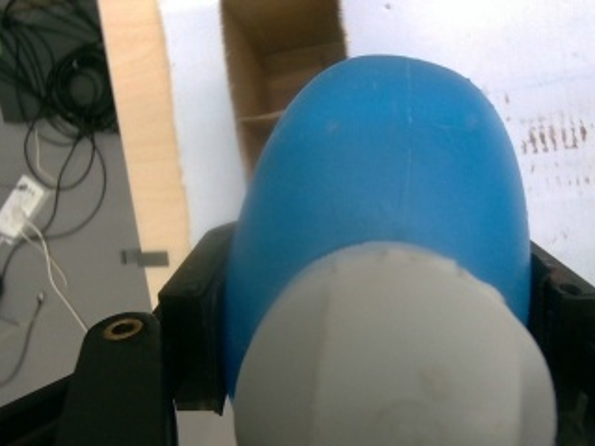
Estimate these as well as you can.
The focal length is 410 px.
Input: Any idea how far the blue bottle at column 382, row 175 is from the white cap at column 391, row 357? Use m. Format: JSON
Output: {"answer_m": 0.032}
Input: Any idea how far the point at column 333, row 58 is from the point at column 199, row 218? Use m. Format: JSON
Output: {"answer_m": 0.260}
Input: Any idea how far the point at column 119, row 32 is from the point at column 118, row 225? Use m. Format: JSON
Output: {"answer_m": 0.846}
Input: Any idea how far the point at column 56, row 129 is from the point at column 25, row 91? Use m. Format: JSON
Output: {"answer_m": 0.142}
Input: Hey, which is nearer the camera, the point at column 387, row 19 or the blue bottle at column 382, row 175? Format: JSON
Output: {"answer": "blue bottle at column 382, row 175"}
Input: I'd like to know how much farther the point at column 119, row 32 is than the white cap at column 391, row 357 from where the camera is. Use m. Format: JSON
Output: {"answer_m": 0.486}
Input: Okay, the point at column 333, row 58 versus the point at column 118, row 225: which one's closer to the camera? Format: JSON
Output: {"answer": "point at column 333, row 58"}
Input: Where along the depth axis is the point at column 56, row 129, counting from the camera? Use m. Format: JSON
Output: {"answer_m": 1.268}
